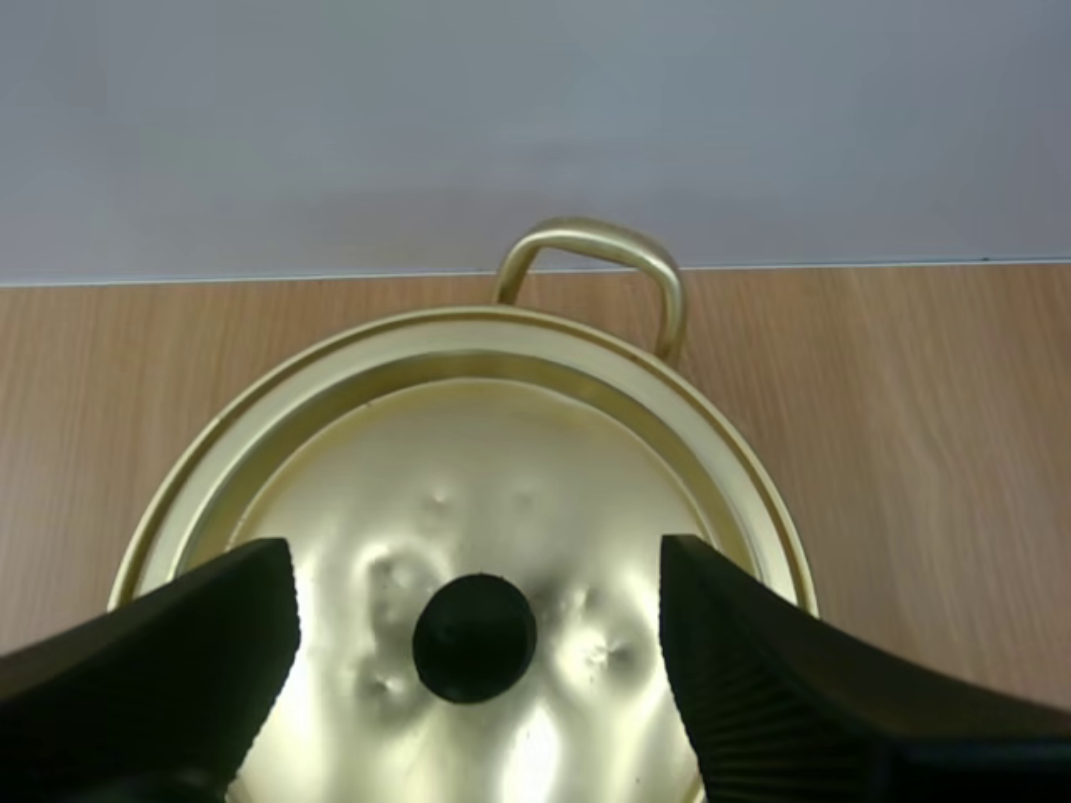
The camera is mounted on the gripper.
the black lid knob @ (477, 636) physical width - 1 in
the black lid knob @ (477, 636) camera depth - 6 in
